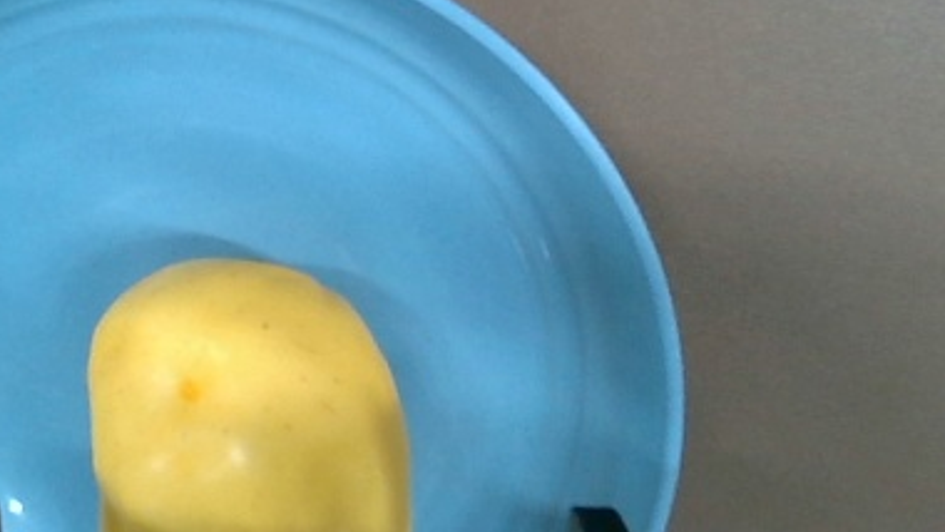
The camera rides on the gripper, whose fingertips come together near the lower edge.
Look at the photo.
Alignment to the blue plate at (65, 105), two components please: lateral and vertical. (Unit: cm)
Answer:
You'd go 4 centimetres to the left and 7 centimetres up.
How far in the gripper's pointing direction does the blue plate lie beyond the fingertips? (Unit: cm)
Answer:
Around 3 centimetres to go.
